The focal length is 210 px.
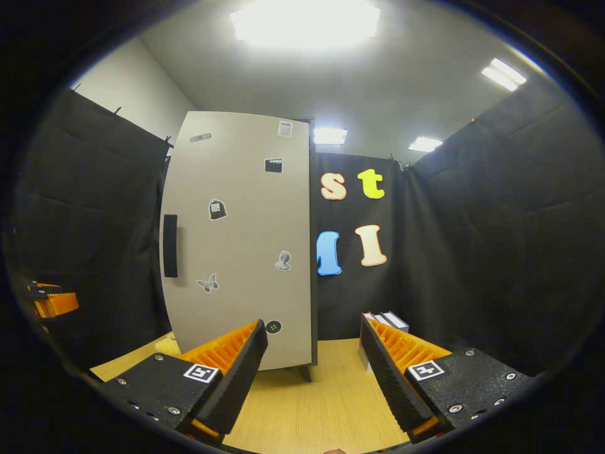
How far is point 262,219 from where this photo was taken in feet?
1.511

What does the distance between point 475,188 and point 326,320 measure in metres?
1.150

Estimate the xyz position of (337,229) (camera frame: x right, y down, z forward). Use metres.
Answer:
(0.225, 0.016, 1.282)

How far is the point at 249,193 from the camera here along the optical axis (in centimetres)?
45.3

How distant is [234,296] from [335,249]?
35.27 inches

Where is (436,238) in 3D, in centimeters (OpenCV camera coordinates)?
(76.4, 7.2, 97.0)

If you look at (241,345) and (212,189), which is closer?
(241,345)

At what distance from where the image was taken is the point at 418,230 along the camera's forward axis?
44.59 inches

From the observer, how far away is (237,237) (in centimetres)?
43.2

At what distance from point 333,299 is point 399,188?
3.379ft

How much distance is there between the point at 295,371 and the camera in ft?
1.813

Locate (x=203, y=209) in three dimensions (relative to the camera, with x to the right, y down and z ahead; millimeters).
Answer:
(-219, -46, 405)

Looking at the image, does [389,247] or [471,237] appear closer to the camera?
[471,237]

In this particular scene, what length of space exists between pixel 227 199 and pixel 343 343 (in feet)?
2.776

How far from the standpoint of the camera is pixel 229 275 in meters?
0.413

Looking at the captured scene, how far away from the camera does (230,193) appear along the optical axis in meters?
0.434

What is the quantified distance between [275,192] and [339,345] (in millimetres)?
794

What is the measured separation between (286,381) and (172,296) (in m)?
0.494

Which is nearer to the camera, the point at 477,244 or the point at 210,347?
the point at 210,347

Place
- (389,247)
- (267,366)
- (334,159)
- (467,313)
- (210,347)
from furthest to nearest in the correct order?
1. (334,159)
2. (389,247)
3. (467,313)
4. (267,366)
5. (210,347)

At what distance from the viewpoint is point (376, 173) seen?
145.7 centimetres

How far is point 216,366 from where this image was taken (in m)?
0.077

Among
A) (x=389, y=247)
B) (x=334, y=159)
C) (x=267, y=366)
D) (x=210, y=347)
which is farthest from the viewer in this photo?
(x=334, y=159)
